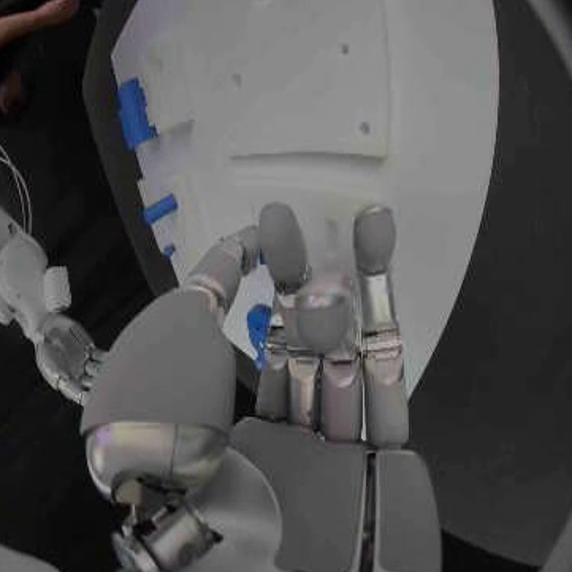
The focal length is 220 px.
**Which of the spot at (x=114, y=127) and the spot at (x=167, y=100) is at the greater distance from the camera?**
spot at (x=114, y=127)

**distance camera the spot at (x=244, y=127)
(in centimeters) Number only.**
12.7

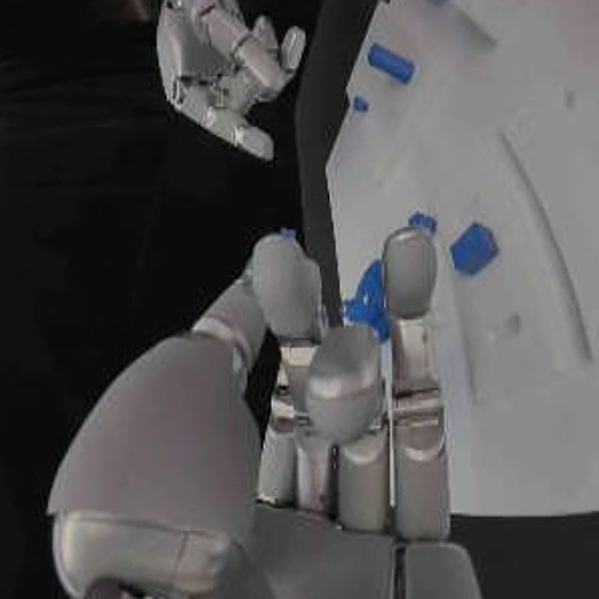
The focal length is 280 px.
**Which of the spot at (x=334, y=252) and the spot at (x=360, y=193) is at the greater distance from the camera?**
spot at (x=334, y=252)

**distance camera the spot at (x=481, y=479)
(in centimeters) Number only.**
13.0

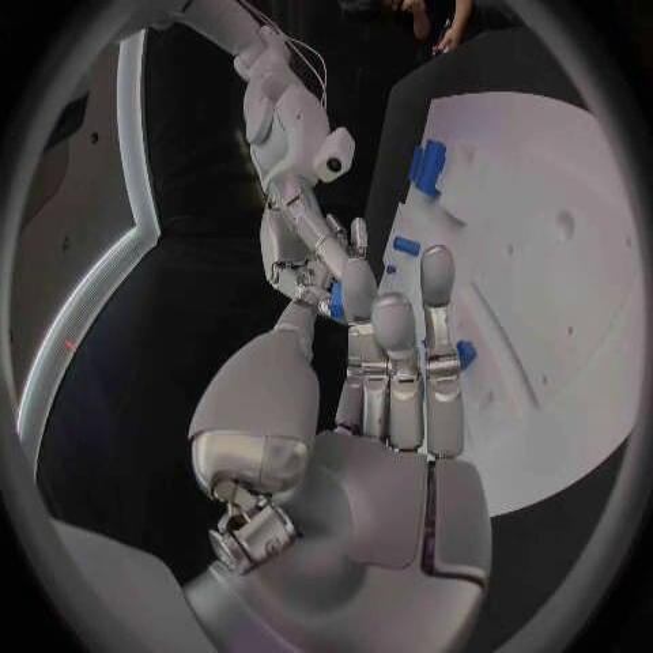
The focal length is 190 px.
**Which of the spot at (x=403, y=245) and the spot at (x=389, y=195) is at the greater distance from the camera?**
spot at (x=389, y=195)

**distance camera the spot at (x=422, y=320)
(in centimeters) Number only.**
23.6

